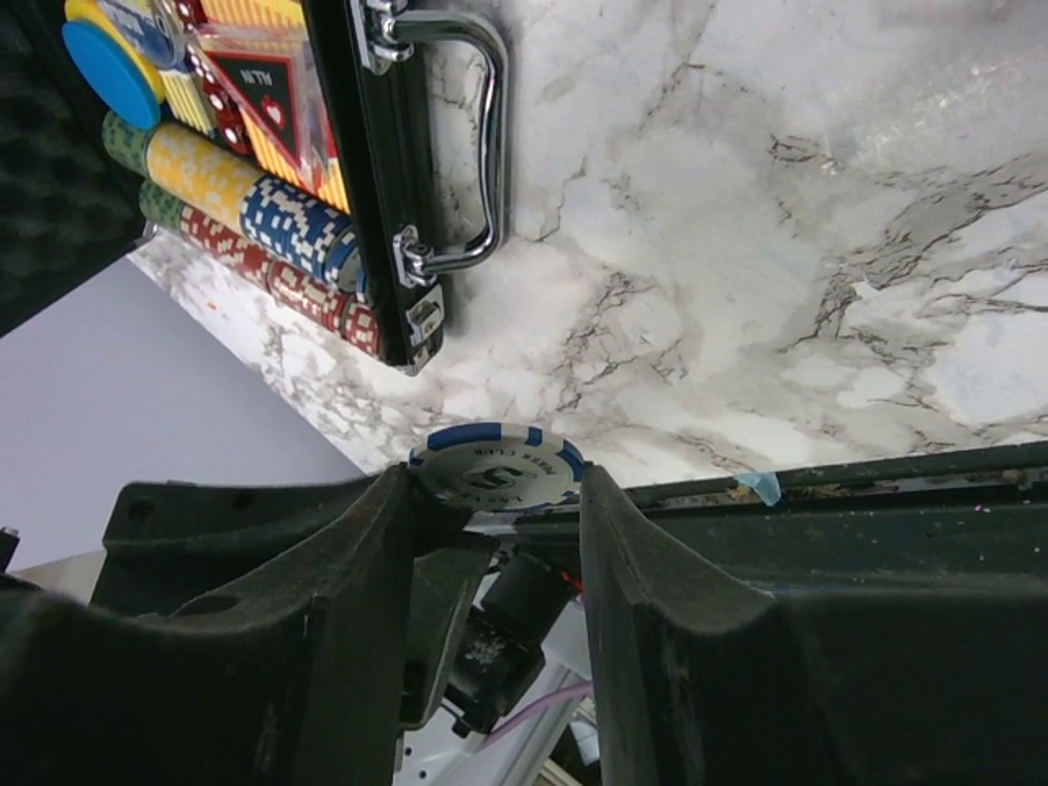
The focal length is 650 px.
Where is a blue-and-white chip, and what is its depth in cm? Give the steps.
Location: (475, 465)
Edges: (410, 466), (583, 466)
Size in the image = 583 - 410 = 173 px
Physical size ~ 3.8 cm
Depth = focal length * physical size / size in the image = 650 * 3.8 / 173 = 14.3 cm
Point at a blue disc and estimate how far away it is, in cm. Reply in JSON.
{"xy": [110, 72], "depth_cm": 29.4}
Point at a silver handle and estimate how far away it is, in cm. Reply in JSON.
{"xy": [420, 262], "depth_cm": 27.7}
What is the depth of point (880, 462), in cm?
24.9
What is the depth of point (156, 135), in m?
0.320
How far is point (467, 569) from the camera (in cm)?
15.6
